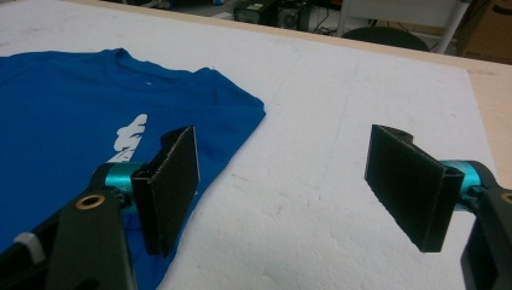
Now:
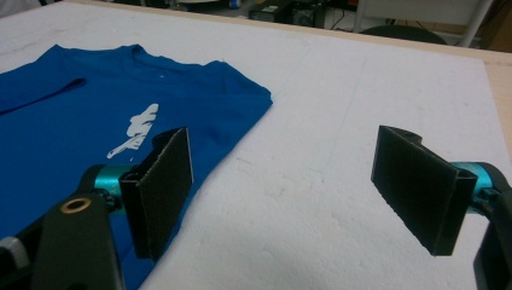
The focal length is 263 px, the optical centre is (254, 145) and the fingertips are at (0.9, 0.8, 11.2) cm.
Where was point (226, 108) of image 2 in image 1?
[218, 120]
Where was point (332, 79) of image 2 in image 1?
[325, 88]
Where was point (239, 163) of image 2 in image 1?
[234, 180]
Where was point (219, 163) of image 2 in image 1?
[214, 180]
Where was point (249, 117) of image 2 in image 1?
[242, 130]
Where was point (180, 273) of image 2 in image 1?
out of view
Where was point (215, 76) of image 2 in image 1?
[205, 85]
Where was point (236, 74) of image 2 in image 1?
[227, 82]
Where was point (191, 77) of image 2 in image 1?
[180, 85]
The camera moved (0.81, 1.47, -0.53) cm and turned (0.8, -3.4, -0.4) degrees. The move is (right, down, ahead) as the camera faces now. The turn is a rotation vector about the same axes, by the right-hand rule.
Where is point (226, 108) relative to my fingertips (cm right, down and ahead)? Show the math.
Match in image 1: (218, 120)
Lens distortion: small
Without the rotation = (218, 120) rotated by (-0.8, 3.4, 0.4) degrees = (234, 124)
Parallax in y = 124 - 108 = 16 px
Pixels from centre = 124 - 145 = -21 px
Depth = (focal length * move down - pixels from centre * move ahead) / parallax = (263 * 1.47 - (-21) * (-0.53)) / 16 = (386.61 - 11.13) / 16 = 375.48 / 16 = 23.5 cm
Right of the camera = (x - centre x) * depth / focal length = (226 - 254) * 23.5 / 263 = -2.5 cm
Down from the camera = (y - centre y) * depth / focal length = (108 - 145) * 23.5 / 263 = -3.3 cm
Offset = (right, down, depth) - fingertips = (-2.5, -3.3, 23.5) - (0.9, 0.8, 11.2) = (-3.4, -4.1, 12.3) cm
If I closed now, would that point be between the fingertips? no
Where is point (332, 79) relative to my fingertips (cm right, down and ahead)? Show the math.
Match in image 1: (325, 88)
Lens distortion: small
Without the rotation = (325, 88) rotated by (-0.8, 3.4, 0.4) degrees = (342, 91)
Parallax in y = 91 - 79 = 12 px
Pixels from centre = 91 - 145 = -54 px
Depth = (focal length * move down - pixels from centre * move ahead) / parallax = (263 * 1.47 - (-54) * (-0.53)) / 12 = (386.61 - 28.62) / 12 = 357.99 / 12 = 29.8 cm
Right of the camera = (x - centre x) * depth / focal length = (332 - 254) * 29.8 / 263 = 8.8 cm
Down from the camera = (y - centre y) * depth / focal length = (79 - 145) * 29.8 / 263 = -7.5 cm
Offset = (right, down, depth) - fingertips = (8.8, -7.5, 29.8) - (0.9, 0.8, 11.2) = (7.9, -8.3, 18.6) cm
If I closed now, would that point be between the fingertips? no
